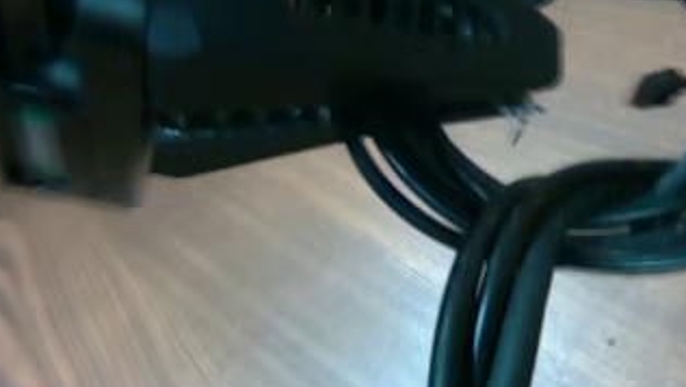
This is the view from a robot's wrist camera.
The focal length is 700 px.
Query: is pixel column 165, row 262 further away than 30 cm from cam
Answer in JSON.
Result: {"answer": true}
